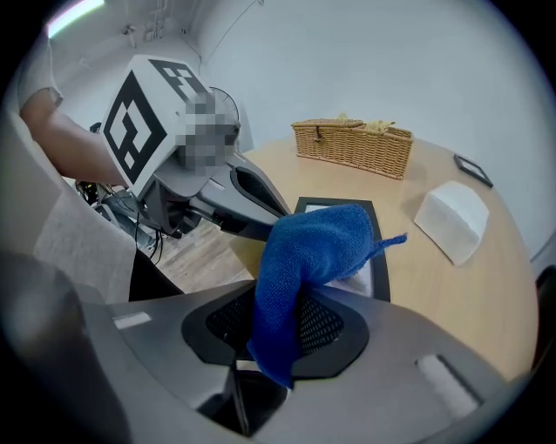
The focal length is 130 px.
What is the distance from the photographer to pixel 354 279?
108 millimetres

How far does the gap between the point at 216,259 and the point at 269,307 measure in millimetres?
1324

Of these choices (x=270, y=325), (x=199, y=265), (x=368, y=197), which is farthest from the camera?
(x=199, y=265)

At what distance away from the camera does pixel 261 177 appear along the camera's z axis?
143mm

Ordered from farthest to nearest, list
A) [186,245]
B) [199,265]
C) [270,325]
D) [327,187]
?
[186,245] → [199,265] → [327,187] → [270,325]

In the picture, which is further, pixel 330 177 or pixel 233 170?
pixel 330 177

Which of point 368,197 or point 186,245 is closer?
point 368,197

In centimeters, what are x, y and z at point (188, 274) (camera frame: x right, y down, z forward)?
(-90.3, 53.8, 114.1)

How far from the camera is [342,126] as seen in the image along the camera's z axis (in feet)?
0.77

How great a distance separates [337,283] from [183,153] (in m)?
0.16

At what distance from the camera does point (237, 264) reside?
1133 mm

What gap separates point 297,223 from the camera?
9.5cm

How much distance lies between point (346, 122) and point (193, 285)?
149.7cm

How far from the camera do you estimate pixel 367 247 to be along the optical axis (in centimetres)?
9.6

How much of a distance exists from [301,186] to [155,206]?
9.32 inches

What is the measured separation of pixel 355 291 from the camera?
0.328 feet

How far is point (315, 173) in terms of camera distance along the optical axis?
0.29m

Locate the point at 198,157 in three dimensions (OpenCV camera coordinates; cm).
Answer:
(-5.4, -4.4, 7.6)

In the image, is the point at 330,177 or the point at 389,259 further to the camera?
the point at 330,177

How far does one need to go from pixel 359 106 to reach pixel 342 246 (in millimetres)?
1026

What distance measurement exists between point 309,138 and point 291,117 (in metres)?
1.05

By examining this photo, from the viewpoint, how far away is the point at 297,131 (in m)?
0.33

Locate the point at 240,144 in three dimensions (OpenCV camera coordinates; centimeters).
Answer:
(-64.8, -134.4, 205.6)
